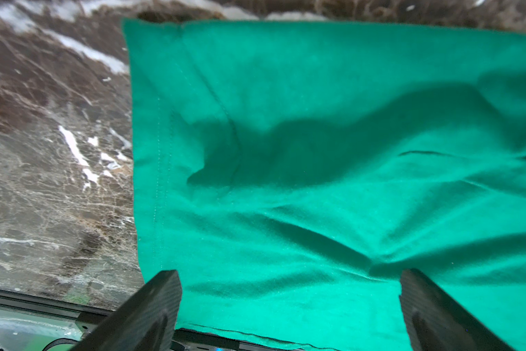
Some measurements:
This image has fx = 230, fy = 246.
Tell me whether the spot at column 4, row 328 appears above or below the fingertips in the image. Below.
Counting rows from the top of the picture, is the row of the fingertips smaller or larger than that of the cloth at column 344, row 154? Larger.
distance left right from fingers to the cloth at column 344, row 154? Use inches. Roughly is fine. Right 1 in.
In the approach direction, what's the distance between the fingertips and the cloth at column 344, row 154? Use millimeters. About 27 mm.
